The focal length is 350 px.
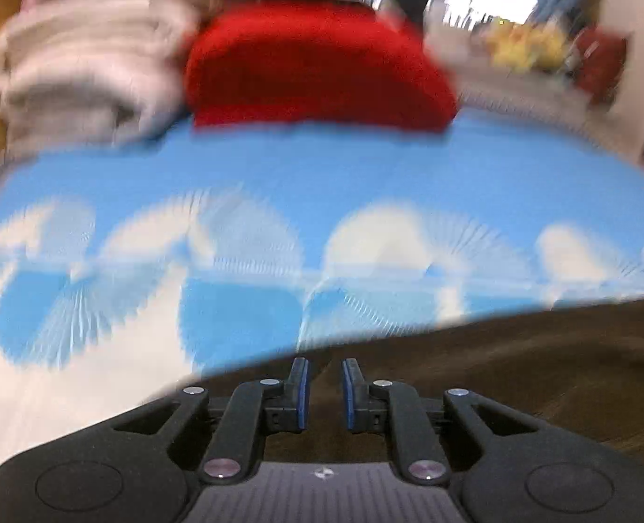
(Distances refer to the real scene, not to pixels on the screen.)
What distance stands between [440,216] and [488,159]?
304 millimetres

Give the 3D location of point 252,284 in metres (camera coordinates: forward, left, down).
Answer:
(0.376, 0.075, 0.024)

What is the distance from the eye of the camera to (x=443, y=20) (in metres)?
1.049

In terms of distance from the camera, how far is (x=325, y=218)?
0.471m

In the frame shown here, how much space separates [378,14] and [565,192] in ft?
1.835

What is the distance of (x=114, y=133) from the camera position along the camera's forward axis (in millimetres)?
622

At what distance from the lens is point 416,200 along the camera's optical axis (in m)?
0.519

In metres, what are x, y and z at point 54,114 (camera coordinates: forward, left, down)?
(0.597, 0.629, -0.358)

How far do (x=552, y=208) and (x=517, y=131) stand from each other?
44.2 centimetres

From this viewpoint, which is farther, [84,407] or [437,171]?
[437,171]

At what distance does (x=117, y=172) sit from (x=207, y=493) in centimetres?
66.0

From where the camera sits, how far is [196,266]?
391 millimetres

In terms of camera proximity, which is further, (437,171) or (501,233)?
(437,171)

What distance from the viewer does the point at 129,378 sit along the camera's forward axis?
27.9 cm

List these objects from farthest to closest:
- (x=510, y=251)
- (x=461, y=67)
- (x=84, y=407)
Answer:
(x=461, y=67)
(x=510, y=251)
(x=84, y=407)

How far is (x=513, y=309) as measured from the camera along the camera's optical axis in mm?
365

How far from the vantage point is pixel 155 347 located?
0.306 m

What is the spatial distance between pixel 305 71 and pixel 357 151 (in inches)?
7.26

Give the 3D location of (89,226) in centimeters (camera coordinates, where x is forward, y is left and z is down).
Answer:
(44.3, 34.7, -5.7)

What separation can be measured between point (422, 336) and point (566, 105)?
1.351 metres

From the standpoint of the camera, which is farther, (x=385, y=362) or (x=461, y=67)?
(x=461, y=67)

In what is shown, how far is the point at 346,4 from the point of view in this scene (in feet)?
1.979

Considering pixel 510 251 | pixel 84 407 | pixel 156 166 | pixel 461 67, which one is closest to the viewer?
pixel 84 407
